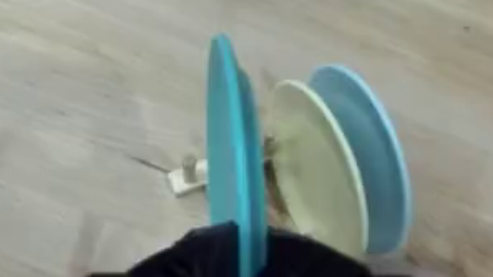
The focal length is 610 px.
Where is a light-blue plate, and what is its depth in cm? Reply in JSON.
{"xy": [357, 108], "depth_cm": 31.8}
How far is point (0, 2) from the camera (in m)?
0.424
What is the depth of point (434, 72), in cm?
43.5
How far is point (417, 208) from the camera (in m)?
0.418
